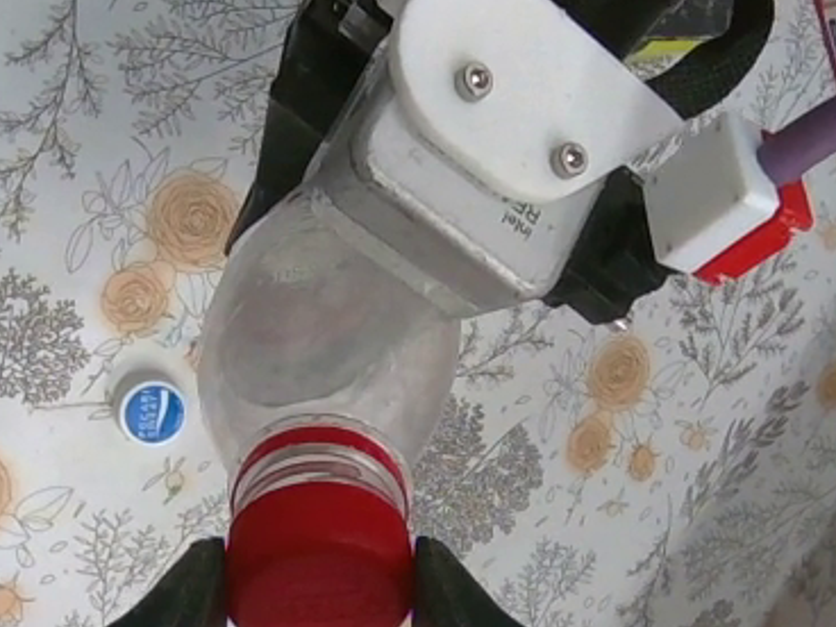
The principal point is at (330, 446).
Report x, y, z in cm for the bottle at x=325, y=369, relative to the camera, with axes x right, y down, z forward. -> (-0.1, -1.5, 17.5)
